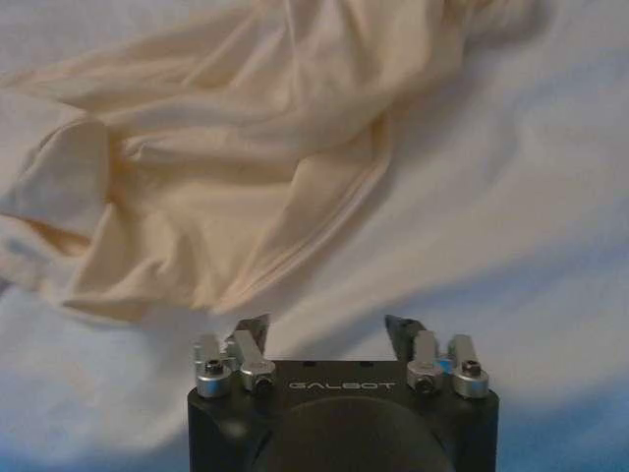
**Question:** How far does the camera sit from point 79,397, in inches? Number only.
**Answer:** 10.9

**Question:** For this image, determine the depth of point 370,175. Give it in inches. Number only.
**Answer:** 11.1

**Question:** If I'm looking through this camera, how far away is point 172,65, in inches? Number only.
**Answer:** 14.2

**Question:** Point 262,72 — depth, in inches? Number only.
**Answer:** 12.1

**Question:** Estimate the camera's range to point 544,172. Give it in inches. Number only.
**Answer:** 10.6

**Question:** How far is point 172,65 to point 193,251, in inches? Number only.
**Answer:** 7.6

**Question:** what depth is point 285,90 at
Give it in inches. Number only.
**Answer:** 11.3

**Question:** Tell me the distance from the viewpoint to point 193,251. Give it in inches. Number only.
**Answer:** 11.3

